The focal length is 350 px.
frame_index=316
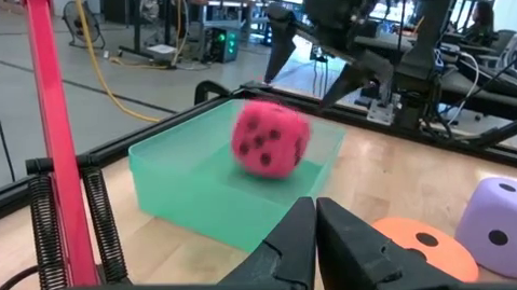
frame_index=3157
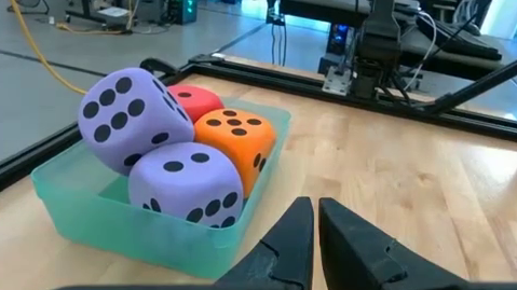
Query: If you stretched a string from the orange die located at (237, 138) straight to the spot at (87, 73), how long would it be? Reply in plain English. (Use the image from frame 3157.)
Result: I get 283.8 cm.
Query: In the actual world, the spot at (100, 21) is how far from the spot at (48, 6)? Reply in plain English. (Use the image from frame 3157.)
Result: About 78.9 cm.
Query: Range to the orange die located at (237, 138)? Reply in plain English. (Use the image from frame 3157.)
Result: Somewhere near 37.6 cm.
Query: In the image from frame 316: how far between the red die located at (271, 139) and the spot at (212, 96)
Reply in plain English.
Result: My estimate is 36.1 cm.
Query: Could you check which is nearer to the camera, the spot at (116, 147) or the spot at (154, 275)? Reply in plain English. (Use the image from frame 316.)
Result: It looks like the spot at (154, 275) is nearer.
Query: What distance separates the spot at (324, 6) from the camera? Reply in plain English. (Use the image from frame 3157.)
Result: The depth is 107.5 cm.
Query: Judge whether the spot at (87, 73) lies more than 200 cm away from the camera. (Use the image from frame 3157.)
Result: yes
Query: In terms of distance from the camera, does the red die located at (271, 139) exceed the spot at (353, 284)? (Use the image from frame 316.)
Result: yes
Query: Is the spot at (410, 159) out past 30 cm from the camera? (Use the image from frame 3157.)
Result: yes
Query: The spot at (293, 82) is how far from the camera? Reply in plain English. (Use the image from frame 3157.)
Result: Maybe 75.0 cm.
